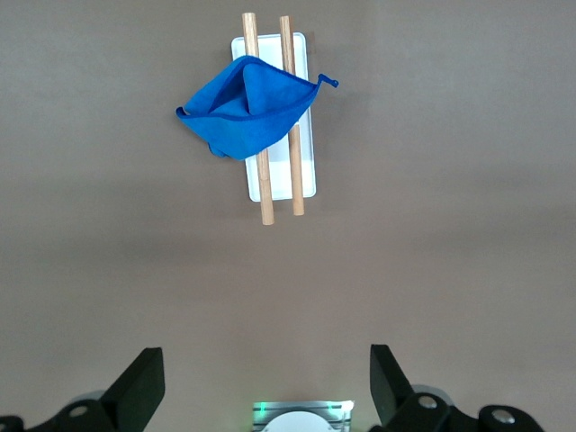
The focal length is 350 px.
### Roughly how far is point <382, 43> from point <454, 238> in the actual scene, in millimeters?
Point <382, 43> and point <454, 238> are 333mm apart.

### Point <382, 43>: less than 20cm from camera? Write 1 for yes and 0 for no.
0

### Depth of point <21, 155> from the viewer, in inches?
Point <21, 155> appears at a camera distance of 20.7in.

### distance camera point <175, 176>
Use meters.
From the viewpoint of this photo, point <175, 176> is 0.544m away.

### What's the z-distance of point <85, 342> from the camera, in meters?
The distance between the lens and point <85, 342> is 0.621m.

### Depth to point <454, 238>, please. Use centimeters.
Along the camera's viewing axis, point <454, 238> is 58.8cm out.

